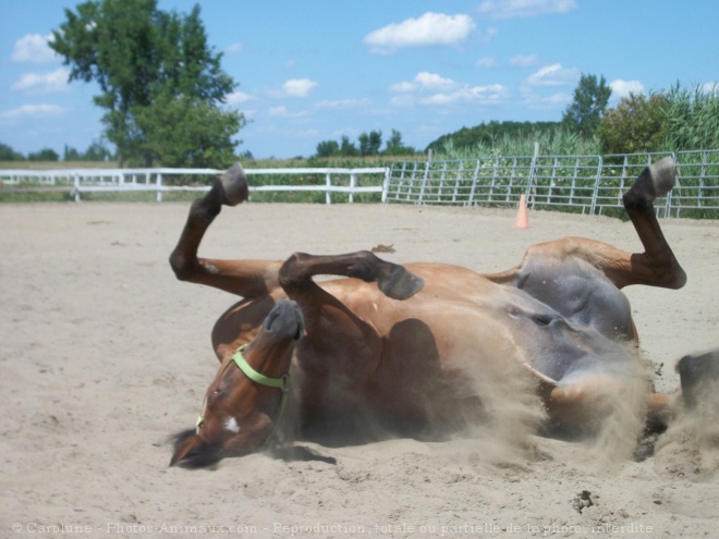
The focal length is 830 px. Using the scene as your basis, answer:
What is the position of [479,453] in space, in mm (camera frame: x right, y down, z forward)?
(576, 881, 3953)

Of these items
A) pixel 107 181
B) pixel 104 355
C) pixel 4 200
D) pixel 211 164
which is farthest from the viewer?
pixel 211 164

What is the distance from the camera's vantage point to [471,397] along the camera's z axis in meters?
4.13

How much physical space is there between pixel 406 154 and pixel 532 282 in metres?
50.8

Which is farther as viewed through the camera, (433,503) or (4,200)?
(4,200)

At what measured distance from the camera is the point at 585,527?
3.08m

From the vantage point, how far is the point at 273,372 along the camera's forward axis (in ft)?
12.2

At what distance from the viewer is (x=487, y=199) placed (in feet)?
76.8

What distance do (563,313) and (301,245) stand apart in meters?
8.51

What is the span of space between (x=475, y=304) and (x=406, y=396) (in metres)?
0.59

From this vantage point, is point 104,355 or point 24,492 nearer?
point 24,492

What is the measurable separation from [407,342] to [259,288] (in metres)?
0.82

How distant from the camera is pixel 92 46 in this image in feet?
188

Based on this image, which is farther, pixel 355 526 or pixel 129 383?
pixel 129 383

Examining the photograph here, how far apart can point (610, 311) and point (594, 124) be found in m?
51.4

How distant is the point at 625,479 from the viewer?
12.1 ft

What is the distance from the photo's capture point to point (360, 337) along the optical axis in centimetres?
400

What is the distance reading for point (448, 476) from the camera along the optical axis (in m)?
3.66

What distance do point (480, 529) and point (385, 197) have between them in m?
24.2

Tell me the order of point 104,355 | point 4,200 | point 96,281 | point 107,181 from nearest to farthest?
point 104,355, point 96,281, point 4,200, point 107,181

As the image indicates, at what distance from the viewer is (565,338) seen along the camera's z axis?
439cm

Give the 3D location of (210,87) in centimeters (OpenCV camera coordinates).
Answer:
(-1039, -1271, 5772)

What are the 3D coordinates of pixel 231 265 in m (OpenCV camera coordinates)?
(-0.66, -0.02, 4.27)
